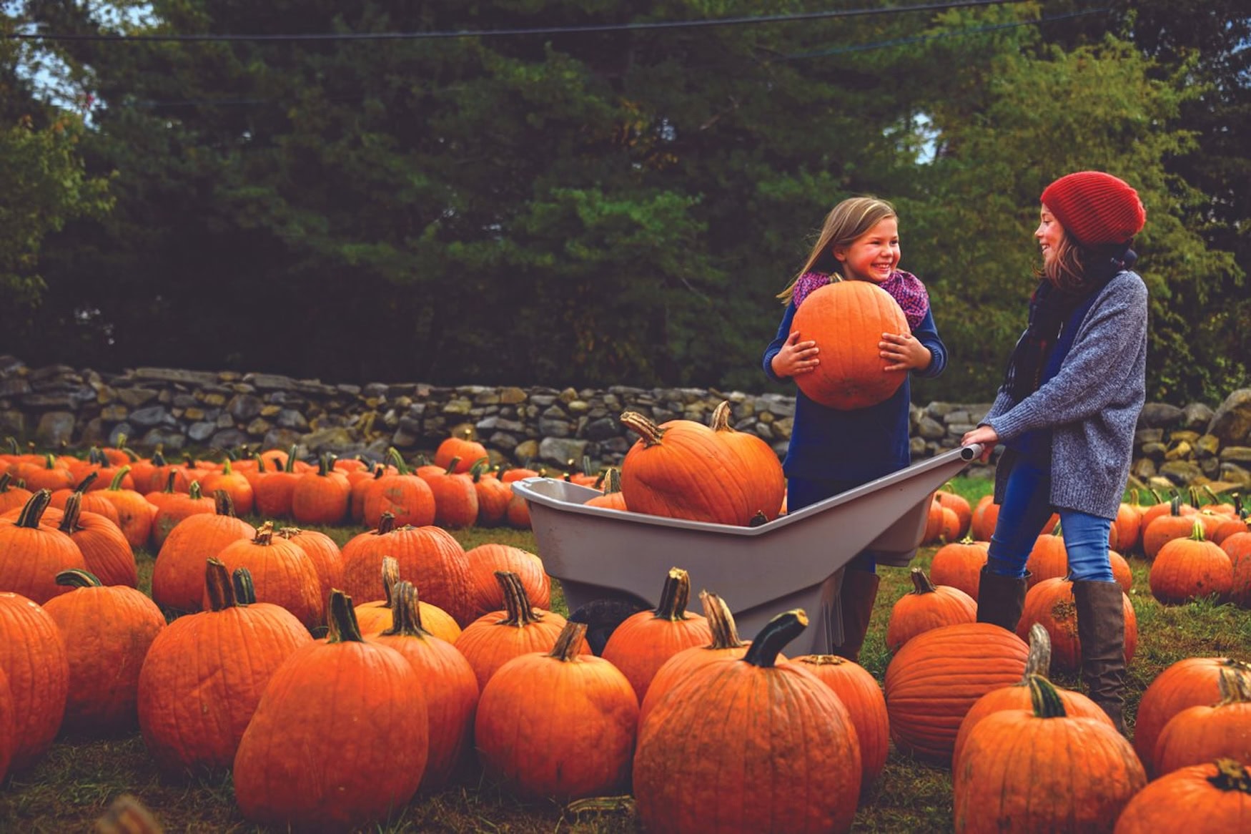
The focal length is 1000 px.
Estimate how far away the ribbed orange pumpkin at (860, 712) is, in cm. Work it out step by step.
Opposite edges: (802, 655), (874, 782)
Actual size ≈ 37.4 cm
Size in the image = √((874 − 802)² + (782 − 655)²) = 146 px
Distance = focal length × actual size / size in the image = 1000 × 37.4 / 146 = 256.2 cm
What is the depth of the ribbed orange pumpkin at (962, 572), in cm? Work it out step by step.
Opposite edges: (986, 541), (971, 597)
Actual size ≈ 27.4 cm
Size in the image = √((986 − 971)² + (597 − 541)²) = 58 px
Distance = focal length × actual size / size in the image = 1000 × 27.4 / 58 = 472.4 cm
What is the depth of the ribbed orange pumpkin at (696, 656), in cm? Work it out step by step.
Opposite edges: (715, 593), (642, 723)
Actual size ≈ 36.5 cm
Size in the image = √((715 − 642)² + (723 − 593)²) = 149 px
Distance = focal length × actual size / size in the image = 1000 × 36.5 / 149 = 245.0 cm
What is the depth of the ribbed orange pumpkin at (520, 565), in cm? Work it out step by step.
Opposite edges: (470, 578), (550, 578)
Actual size ≈ 32.2 cm
Size in the image = 550 − 470 = 80 px
Distance = focal length × actual size / size in the image = 1000 × 32.2 / 80 = 402.5 cm
